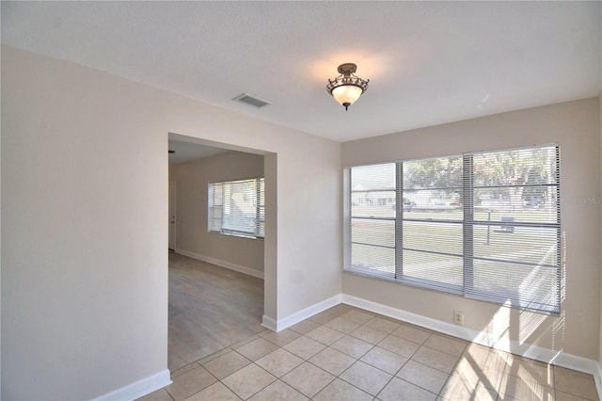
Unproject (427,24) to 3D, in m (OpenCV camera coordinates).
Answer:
(0.71, -0.99, 1.50)

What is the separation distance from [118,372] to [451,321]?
11.2 ft

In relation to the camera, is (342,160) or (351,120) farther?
(342,160)

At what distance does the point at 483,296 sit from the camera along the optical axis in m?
3.01

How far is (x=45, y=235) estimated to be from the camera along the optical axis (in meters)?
1.81

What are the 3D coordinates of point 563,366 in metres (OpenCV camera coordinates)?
(2.50, 1.58, 2.54)

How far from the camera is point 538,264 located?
2705 millimetres

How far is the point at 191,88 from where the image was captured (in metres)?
2.34

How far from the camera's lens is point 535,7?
4.47ft

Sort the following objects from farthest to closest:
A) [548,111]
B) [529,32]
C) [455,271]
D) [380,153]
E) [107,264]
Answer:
[380,153] > [455,271] > [548,111] > [107,264] > [529,32]

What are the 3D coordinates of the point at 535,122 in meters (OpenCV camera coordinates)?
(2.39, -0.79, 2.71)

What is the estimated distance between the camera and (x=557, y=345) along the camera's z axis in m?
2.58

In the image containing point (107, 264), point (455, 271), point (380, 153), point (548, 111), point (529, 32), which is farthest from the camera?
point (380, 153)

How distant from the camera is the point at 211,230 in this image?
22.3 feet

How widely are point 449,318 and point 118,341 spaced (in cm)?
343

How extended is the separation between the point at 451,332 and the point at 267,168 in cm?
301

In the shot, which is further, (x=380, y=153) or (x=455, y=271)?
(x=380, y=153)

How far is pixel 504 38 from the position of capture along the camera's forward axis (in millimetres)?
1610

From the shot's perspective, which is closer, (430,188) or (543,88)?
(543,88)

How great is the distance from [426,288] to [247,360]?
2.32 metres

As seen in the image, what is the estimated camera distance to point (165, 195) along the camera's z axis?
7.70 ft

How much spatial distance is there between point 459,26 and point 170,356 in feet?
11.9

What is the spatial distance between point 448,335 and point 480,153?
217 cm
